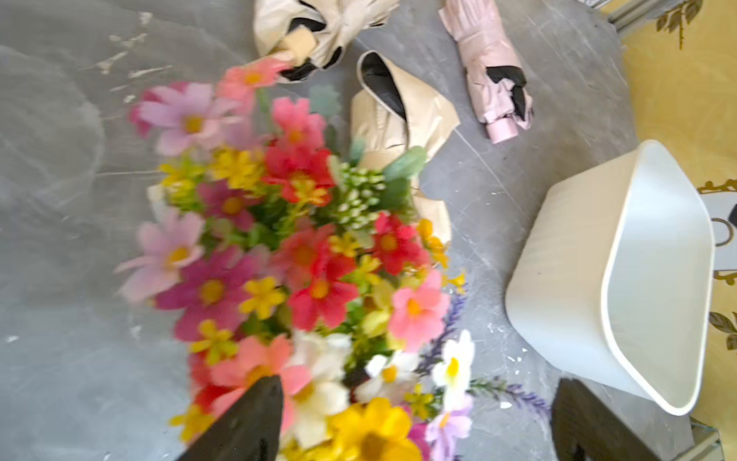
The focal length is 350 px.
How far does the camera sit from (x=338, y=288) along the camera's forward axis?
0.501 feet

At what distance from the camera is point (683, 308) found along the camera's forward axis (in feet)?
1.178

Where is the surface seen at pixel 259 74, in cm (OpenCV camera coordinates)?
(-4.6, -6.4, 15.5)

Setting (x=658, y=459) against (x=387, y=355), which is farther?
(x=387, y=355)

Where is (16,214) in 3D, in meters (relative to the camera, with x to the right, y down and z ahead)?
(-0.224, -0.012, 0.257)

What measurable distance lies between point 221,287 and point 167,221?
0.096ft

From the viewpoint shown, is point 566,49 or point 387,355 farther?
point 566,49

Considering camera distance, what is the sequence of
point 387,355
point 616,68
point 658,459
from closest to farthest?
point 658,459 < point 387,355 < point 616,68

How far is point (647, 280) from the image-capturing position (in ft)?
1.335

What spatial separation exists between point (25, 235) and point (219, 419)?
255mm

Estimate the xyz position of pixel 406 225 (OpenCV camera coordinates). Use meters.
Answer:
(0.020, -0.003, 0.168)

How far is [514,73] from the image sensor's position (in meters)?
0.385

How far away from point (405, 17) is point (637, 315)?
1.458 feet

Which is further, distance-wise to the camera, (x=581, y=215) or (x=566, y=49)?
(x=566, y=49)

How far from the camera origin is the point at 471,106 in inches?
16.88

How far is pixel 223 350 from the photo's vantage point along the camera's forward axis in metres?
0.130

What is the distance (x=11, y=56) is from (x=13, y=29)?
19 millimetres

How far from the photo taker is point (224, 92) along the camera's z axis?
0.149 m

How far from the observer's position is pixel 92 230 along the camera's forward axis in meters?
0.270

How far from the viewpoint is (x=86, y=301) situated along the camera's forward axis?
0.869 ft

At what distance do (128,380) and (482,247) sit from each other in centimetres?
33.7

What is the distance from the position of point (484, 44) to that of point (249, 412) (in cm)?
42.2

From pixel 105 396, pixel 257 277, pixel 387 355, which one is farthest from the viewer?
pixel 105 396
